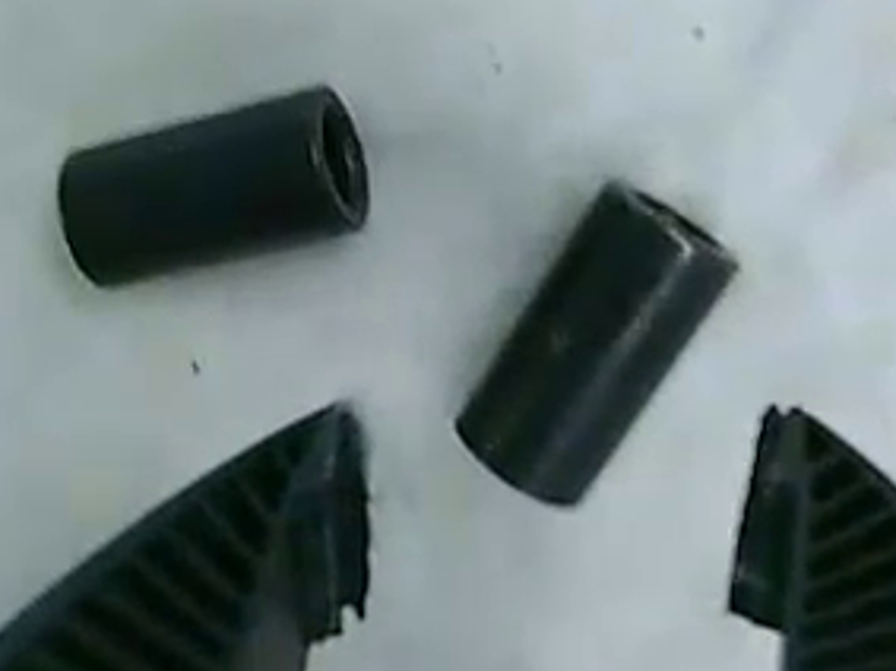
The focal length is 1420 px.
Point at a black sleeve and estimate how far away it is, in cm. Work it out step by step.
Location: (590, 346)
Opposite edges: (502, 480), (679, 214)
Apparent span = √((679 − 502)² + (480 − 214)²) = 320 px
Physical span ≈ 3.8 cm
Distance from the camera = focal length × physical span / apparent span = 1420 × 3.8 / 320 = 16.9 cm
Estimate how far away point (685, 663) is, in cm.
18.1
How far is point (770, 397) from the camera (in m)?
0.176
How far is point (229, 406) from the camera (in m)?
0.193
